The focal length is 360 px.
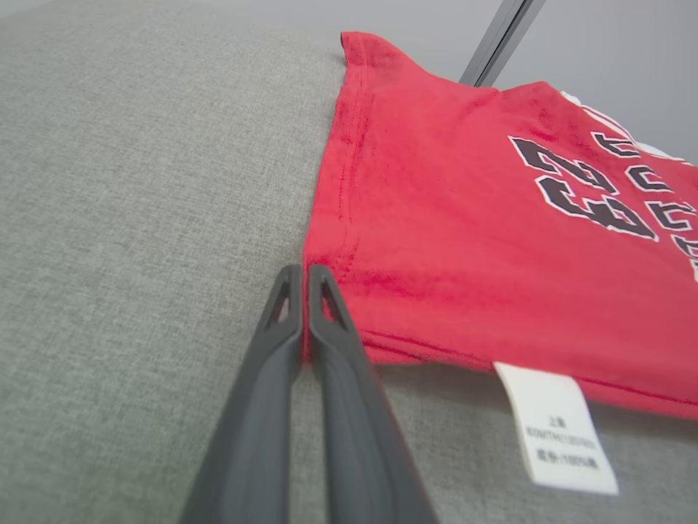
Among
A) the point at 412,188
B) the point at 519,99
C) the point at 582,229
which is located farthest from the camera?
the point at 519,99

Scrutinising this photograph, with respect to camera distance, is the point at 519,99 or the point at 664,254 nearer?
the point at 664,254

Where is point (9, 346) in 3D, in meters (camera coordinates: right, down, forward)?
(-0.105, 0.027, 0.100)

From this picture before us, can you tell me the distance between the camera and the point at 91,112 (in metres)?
0.172

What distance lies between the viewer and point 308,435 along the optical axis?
4.41 inches

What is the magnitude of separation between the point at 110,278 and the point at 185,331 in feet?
0.115

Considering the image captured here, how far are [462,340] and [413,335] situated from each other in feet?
0.064

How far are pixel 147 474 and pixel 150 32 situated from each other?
0.996ft

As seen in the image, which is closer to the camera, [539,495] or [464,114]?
[539,495]

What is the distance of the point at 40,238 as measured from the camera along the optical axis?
12.2 centimetres

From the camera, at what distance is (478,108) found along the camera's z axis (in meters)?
0.301

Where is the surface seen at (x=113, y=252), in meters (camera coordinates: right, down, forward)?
(-0.089, -0.004, 0.127)

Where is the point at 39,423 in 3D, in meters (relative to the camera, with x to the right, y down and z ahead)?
(-0.087, 0.046, 0.092)

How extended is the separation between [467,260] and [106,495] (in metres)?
0.151

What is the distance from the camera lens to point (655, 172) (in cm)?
29.9

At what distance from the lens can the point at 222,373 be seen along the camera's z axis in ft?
0.377

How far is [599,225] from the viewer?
8.79 inches

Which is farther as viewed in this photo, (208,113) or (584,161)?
(584,161)

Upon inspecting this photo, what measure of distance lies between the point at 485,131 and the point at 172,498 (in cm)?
28.3

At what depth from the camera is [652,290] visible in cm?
19.3

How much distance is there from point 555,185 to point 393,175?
4.73 inches

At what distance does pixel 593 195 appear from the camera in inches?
9.96

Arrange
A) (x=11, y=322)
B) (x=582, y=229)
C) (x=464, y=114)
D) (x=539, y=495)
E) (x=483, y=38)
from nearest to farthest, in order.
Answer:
(x=11, y=322) < (x=539, y=495) < (x=582, y=229) < (x=464, y=114) < (x=483, y=38)
